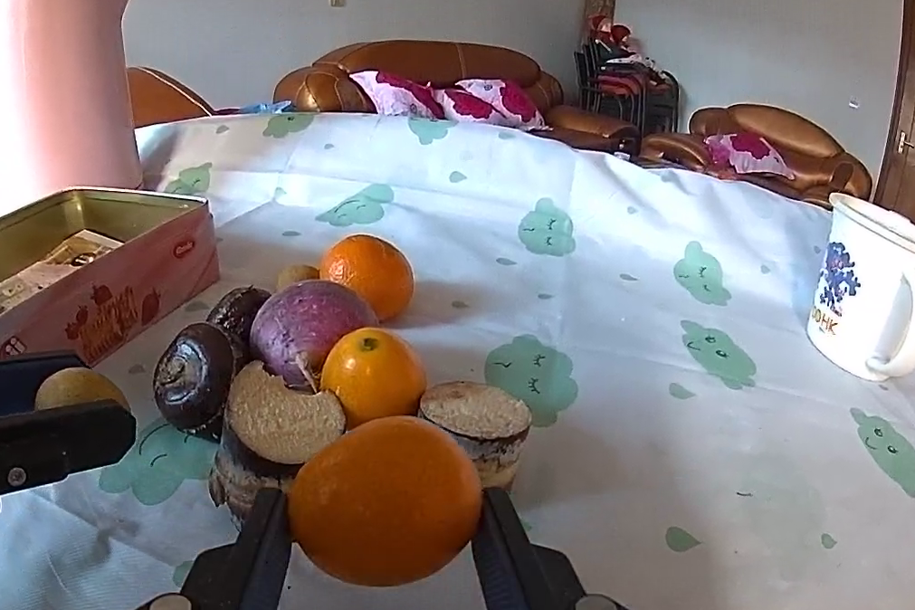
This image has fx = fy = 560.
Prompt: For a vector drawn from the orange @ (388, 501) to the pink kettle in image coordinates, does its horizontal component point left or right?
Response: left

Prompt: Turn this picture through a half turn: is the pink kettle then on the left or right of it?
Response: right

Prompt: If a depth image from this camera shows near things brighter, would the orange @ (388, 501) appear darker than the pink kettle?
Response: no

